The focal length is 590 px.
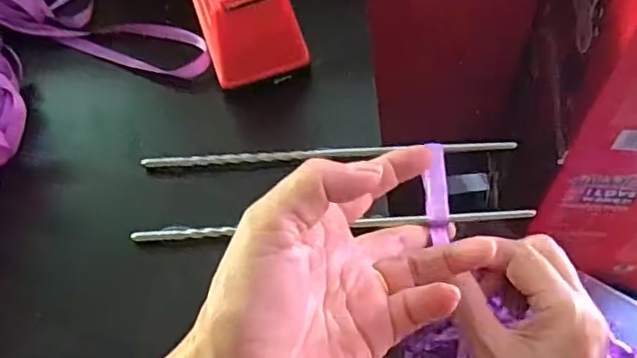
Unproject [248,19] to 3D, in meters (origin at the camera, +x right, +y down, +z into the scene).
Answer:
(-0.041, -0.094, 0.345)

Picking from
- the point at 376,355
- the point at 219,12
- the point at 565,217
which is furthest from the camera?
the point at 565,217

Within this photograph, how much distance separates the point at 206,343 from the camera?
21.4 cm

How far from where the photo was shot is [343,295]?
10.35 inches

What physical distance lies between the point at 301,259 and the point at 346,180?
0.117ft

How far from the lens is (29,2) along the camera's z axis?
42.1cm

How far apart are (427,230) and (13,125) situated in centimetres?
25.7

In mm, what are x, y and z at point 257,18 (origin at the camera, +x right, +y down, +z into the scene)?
(-36, -94, 346)

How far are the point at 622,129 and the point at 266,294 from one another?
39.7 cm

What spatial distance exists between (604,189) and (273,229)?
469mm

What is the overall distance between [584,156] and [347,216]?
34.5 centimetres

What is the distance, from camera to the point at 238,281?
216 mm

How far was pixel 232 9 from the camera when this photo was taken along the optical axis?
34.0cm

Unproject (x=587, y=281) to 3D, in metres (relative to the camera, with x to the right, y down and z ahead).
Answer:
(0.304, 0.116, 0.664)

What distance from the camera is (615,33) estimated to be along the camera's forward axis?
0.43 m

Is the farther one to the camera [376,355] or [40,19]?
[40,19]

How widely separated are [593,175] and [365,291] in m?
0.39

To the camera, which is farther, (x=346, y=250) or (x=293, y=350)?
(x=346, y=250)

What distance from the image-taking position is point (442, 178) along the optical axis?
33.4 cm

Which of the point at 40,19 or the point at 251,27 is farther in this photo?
the point at 40,19

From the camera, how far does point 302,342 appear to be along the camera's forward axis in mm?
238

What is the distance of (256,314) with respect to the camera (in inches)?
8.40

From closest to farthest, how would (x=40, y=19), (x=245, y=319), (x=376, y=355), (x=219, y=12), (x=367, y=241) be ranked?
(x=245, y=319) < (x=376, y=355) < (x=367, y=241) < (x=219, y=12) < (x=40, y=19)
